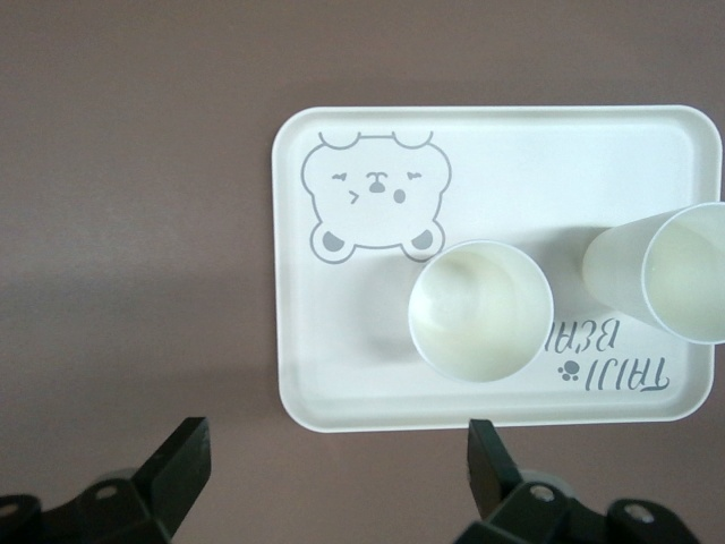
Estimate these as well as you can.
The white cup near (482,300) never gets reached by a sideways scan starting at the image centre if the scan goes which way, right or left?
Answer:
left
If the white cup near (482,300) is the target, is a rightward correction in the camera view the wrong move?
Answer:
no
